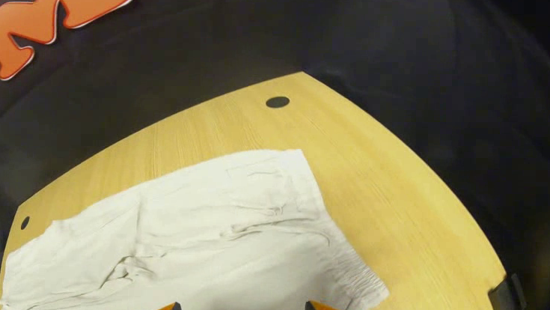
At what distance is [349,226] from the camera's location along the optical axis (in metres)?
0.286

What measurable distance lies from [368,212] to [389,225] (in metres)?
0.035

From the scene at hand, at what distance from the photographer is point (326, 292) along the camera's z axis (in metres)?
0.216

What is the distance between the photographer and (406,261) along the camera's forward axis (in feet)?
0.749

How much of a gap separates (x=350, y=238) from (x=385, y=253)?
48 millimetres

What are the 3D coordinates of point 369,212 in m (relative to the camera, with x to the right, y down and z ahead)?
(0.125, 0.076, 0.298)

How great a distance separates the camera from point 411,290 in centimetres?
19.8

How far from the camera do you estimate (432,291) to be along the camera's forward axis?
0.188 m

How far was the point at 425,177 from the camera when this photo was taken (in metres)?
0.318

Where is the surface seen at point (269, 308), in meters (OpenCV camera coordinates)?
(0.000, 0.175, 0.206)

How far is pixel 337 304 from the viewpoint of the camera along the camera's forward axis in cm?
20.3

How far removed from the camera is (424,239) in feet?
0.796

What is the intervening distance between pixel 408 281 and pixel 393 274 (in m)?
0.022

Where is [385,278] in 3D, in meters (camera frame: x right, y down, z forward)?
(0.129, 0.139, 0.219)

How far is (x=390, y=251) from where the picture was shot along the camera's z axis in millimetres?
245
